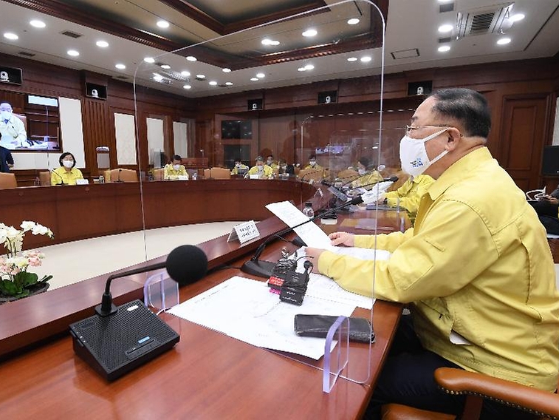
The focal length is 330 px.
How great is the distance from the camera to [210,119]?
3.50 m

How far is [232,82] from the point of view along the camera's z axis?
379 cm

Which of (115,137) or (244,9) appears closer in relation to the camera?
(244,9)

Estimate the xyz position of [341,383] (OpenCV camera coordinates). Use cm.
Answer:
(12, 35, 66)

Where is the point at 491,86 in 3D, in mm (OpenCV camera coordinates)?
(4108, -2383, 6397)

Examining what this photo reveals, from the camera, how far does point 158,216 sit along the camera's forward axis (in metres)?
5.39

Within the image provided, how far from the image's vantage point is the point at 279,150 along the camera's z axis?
4176mm

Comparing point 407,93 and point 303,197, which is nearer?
point 303,197

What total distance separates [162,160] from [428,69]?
5485 millimetres

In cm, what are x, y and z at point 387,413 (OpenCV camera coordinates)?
(28, 53, 85)

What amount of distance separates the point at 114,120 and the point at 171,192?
10.9ft

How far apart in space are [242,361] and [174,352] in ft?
0.51

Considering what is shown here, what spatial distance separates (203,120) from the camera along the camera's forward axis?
3862mm

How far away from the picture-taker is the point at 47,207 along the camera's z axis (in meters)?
4.28

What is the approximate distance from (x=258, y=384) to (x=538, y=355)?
769 mm

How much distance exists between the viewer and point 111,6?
4.32 meters

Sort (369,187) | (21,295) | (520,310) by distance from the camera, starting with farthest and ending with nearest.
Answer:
(369,187), (21,295), (520,310)

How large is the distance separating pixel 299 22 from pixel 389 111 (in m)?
0.94

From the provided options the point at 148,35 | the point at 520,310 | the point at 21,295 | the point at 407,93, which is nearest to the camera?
the point at 520,310

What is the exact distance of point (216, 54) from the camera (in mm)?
2385

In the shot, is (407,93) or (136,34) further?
(407,93)

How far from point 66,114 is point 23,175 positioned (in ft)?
4.86

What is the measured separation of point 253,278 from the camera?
116 centimetres
